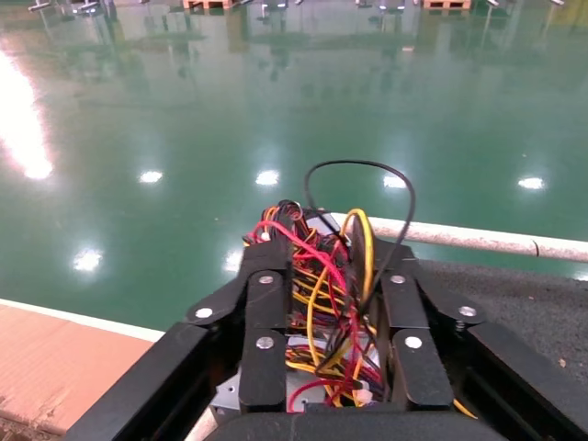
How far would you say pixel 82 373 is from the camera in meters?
0.41

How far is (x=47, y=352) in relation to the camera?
0.43m

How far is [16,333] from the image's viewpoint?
0.45m

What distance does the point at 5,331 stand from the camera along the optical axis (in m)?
0.46

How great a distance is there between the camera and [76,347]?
0.44 meters

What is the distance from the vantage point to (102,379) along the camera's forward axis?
0.40 m
